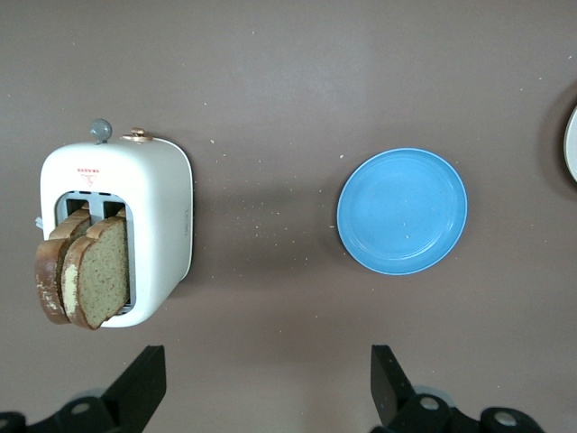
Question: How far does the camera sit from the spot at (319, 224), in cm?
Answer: 56 centimeters

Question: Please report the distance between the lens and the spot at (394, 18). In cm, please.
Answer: 48 centimeters

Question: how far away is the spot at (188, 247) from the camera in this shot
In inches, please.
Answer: 21 inches

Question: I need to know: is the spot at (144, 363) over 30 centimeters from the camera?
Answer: no

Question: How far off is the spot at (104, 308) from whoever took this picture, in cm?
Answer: 38 centimeters

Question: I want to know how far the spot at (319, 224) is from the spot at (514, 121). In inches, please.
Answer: 13 inches

